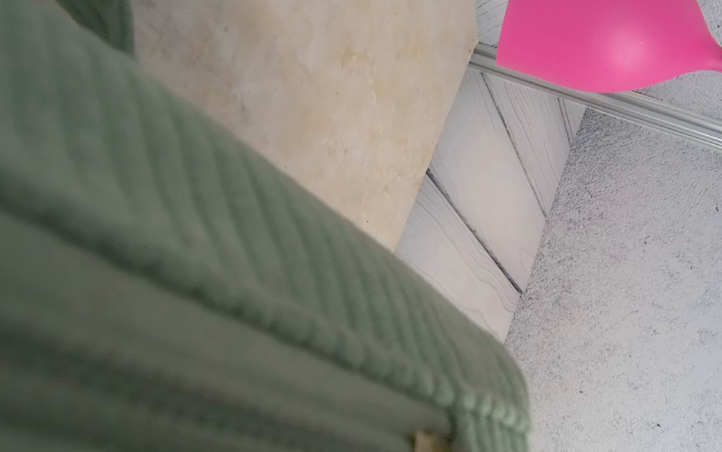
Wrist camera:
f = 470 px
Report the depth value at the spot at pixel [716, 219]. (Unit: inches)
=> 26.3
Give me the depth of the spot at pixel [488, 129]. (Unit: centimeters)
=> 75.4
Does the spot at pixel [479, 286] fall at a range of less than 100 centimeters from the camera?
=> Yes.
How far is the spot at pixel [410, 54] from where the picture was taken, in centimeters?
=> 53.9
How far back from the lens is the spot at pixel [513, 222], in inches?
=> 29.1
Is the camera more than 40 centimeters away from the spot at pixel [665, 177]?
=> Yes.
